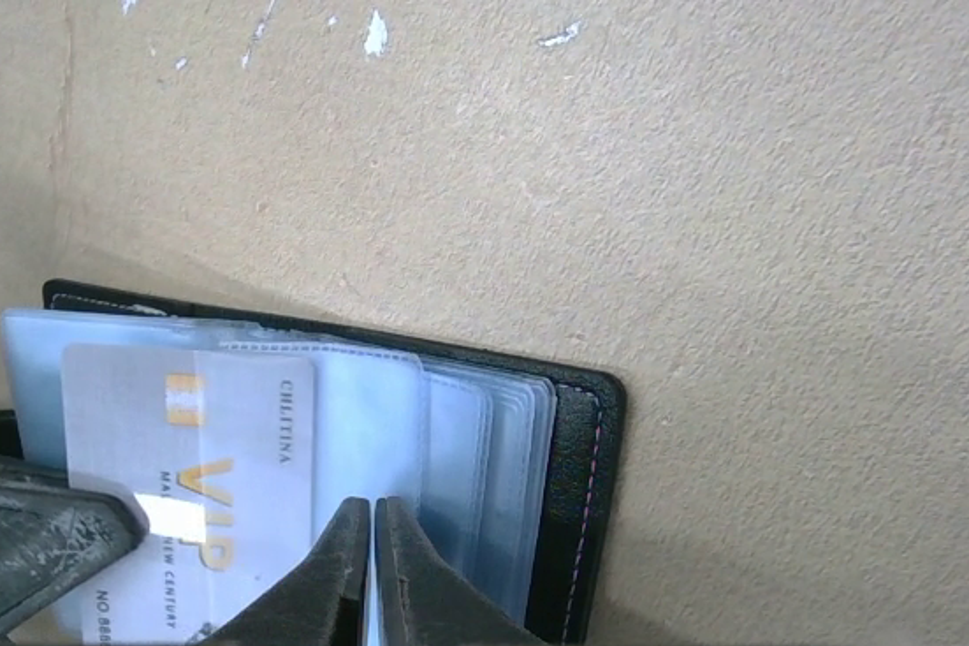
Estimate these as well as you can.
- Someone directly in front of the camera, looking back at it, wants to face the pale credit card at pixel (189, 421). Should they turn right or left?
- Right
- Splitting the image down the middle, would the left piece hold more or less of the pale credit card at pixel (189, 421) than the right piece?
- More
